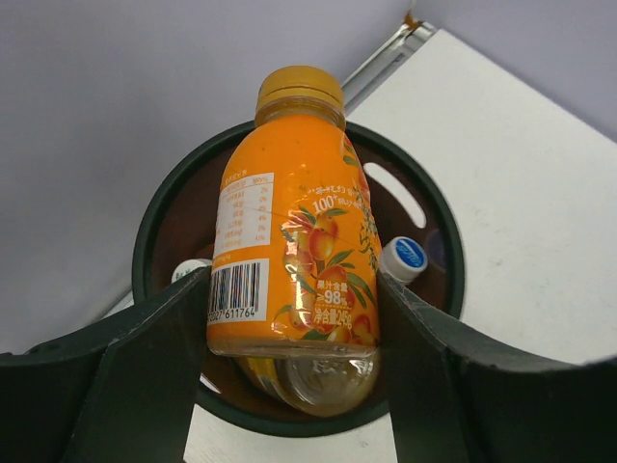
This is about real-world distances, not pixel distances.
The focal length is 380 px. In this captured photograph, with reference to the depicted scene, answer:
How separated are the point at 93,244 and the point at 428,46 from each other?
56.6 centimetres

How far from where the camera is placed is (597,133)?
559 millimetres

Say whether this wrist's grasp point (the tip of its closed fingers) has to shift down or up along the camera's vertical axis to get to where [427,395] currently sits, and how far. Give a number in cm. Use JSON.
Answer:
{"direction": "down", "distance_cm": 1.8}

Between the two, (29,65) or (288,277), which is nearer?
(288,277)

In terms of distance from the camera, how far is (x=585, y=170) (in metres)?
0.537

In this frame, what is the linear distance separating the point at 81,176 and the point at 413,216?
0.263 metres

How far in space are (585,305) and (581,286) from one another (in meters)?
0.023

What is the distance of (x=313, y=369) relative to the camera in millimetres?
205

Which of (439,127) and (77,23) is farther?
(439,127)

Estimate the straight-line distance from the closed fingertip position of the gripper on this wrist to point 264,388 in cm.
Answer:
9.8

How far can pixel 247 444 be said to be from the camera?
0.399 metres

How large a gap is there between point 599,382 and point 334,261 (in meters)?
0.084

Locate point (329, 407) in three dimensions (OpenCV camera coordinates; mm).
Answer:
(12, 90, 198)

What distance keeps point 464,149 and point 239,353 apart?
51.3 centimetres

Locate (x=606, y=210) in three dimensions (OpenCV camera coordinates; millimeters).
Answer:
(413, -35, 515)

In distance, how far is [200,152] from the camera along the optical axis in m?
0.238

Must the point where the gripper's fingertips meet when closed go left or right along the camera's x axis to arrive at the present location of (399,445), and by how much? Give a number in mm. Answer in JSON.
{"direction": "right", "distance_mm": 32}

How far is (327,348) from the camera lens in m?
0.114

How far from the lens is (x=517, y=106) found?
57.2 centimetres

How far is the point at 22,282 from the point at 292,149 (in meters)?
0.320

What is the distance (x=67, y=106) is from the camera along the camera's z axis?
255 millimetres

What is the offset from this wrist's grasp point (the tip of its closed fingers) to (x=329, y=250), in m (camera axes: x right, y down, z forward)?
(0.012, -0.013, -0.028)

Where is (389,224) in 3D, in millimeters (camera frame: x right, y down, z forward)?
(65, -9, 295)

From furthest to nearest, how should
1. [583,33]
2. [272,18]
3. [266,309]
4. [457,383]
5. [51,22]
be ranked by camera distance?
1. [583,33]
2. [272,18]
3. [51,22]
4. [266,309]
5. [457,383]

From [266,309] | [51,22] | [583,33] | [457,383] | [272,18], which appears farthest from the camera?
[583,33]

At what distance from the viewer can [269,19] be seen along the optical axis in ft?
1.190
